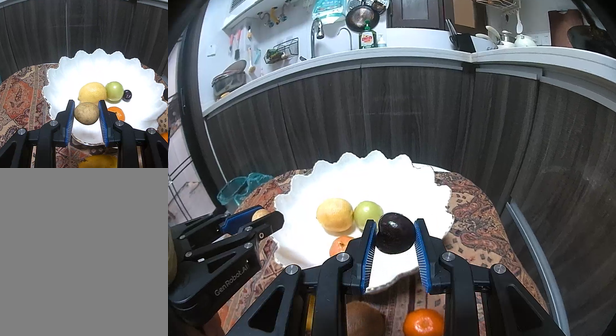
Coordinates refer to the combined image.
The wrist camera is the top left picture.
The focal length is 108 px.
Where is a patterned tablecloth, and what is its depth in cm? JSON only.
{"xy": [17, 97], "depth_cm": 25.4}
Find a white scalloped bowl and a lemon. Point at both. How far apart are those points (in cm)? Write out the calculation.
White scalloped bowl: at (144, 79), depth ≈ 27.3 cm
Lemon: at (92, 92), depth ≈ 21.7 cm
Difference in the image plane ≈ 15.1 cm
Depth difference = 27.3 − 21.7 = 5.6 cm
Straight-line distance = √(difference in the image plane² + depth difference²) = √(15.1² + 5.6²) = 16.1 cm
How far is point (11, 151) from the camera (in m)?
0.043
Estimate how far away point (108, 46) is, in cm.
74.4
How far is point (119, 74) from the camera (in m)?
0.322
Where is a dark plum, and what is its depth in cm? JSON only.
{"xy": [127, 95], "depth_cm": 24.9}
